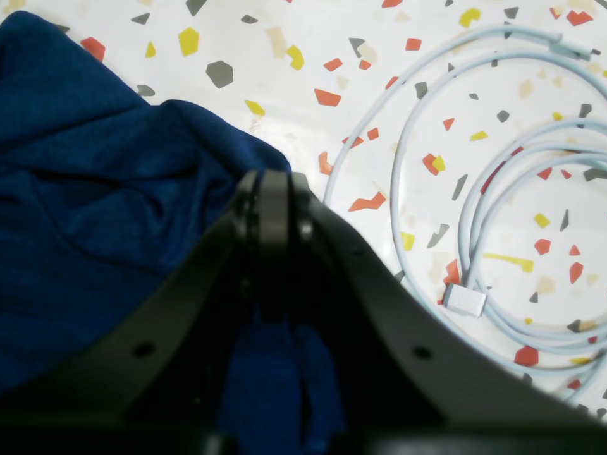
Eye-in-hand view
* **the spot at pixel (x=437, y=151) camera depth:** 0.195 m
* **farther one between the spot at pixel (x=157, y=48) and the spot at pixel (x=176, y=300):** the spot at pixel (x=157, y=48)
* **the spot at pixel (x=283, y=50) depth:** 0.184 m
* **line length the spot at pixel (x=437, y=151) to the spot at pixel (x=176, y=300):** 0.171 m
